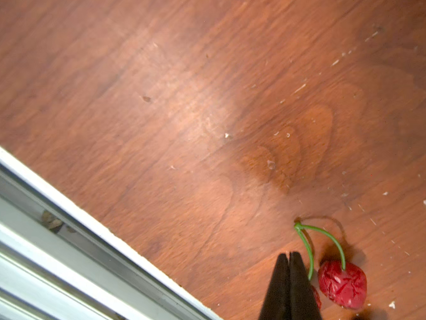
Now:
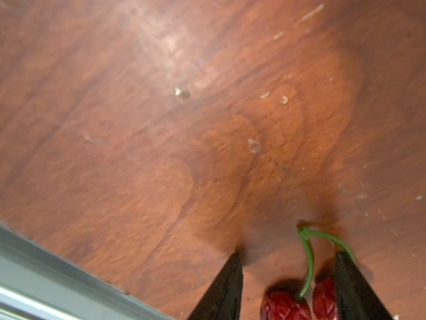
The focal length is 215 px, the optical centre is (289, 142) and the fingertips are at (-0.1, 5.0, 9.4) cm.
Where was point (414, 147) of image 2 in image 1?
[373, 158]
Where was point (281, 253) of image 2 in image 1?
[293, 244]
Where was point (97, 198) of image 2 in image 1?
[170, 207]
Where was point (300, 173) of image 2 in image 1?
[301, 181]
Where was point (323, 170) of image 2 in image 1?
[316, 177]
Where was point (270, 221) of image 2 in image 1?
[283, 217]
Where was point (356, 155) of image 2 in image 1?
[336, 166]
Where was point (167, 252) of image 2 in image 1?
[212, 247]
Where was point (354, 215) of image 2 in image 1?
[342, 210]
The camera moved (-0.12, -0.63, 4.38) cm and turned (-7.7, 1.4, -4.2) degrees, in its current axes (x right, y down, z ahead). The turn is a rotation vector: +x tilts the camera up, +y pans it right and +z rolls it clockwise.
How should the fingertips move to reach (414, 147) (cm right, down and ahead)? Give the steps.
In image 1: (373, 158)
Lens distortion: small
Corrected for the turn = (373, 158) rotated by (7.7, -1.4, 4.2) degrees = (366, 135)
Shift in x = 366 − 414 = -48 px
Pixels from centre = 366 − 289 = 77 px
Depth = (focal length × move right − pixels from centre × move ahead) ÷ shift = (215 × (-0.12) − 77 × 4.38) ÷ (-48) = (-25.8 − 337.26) ÷ (-48) = -363.06 ÷ (-48) = 7.6 cm
Right of the camera = (x − centre x) × depth ÷ focal length = (414 − 289) × 7.6 ÷ 215 = 4.4 cm
Down from the camera = (y − centre y) × depth ÷ focal length = (147 − 142) × 7.6 ÷ 215 = 0.2 cm
From the fingertips = (right, down, depth) − fingertips = (4.4, 0.2, 7.6) − (-0.1, 5.0, 9.4) = (4.5, -4.8, -1.8) cm
Between the fingers? no
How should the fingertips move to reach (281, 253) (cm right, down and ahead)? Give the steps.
In image 1: (293, 244)
Lens distortion: small
Corrected for the turn = (293, 244) rotated by (7.7, -1.4, 4.2) degrees = (282, 210)
Shift in y = 210 − 253 = -43 px
Pixels from centre = 210 − 142 = 68 px
Depth = (focal length × move down − pixels from centre × move ahead) ÷ shift = (215 × (-0.63) − 68 × 4.38) ÷ (-43) = (-135.45 − 297.84) ÷ (-43) = -433.29 ÷ (-43) = 10.1 cm
Right of the camera ≈ -0.4 cm
Down from the camera ≈ 4.9 cm
From the fingertips = (right, down, depth) − fingertips = (-0.4, 4.9, 10.1) − (-0.1, 5.0, 9.4) = (-0.3, -0.1, 0.7) cm
Between the fingers? maybe
